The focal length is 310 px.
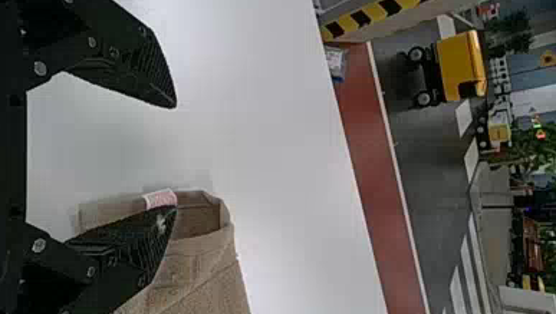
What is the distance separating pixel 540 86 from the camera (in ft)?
38.293

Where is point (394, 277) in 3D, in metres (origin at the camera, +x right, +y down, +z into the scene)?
(1.012, 1.050, 2.661)

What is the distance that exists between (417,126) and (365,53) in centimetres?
149.1

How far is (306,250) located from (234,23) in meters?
0.312

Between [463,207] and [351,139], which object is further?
[463,207]

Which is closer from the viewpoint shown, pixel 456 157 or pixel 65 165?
pixel 65 165

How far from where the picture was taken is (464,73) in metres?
3.342

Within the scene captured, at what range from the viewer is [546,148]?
710.1 cm

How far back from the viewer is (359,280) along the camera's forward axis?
0.516 meters

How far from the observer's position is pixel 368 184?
8.198ft

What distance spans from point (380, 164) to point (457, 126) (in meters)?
4.149

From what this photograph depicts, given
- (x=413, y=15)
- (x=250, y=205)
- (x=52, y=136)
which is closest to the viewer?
(x=52, y=136)

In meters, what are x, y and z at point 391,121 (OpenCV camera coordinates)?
(1.149, -0.363, 3.104)

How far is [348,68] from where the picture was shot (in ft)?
8.120

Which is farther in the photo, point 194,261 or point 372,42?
point 372,42

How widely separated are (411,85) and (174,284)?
4.132 metres

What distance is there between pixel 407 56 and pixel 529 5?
1128.3 cm

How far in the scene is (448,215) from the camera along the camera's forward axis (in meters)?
4.506

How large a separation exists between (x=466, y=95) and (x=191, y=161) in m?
3.913

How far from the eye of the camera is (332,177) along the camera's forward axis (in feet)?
1.624

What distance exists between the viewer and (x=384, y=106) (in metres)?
3.011

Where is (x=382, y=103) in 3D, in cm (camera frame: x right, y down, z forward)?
(102.5, -51.8, 300.0)

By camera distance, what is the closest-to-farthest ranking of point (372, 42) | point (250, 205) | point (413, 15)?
point (250, 205) → point (413, 15) → point (372, 42)
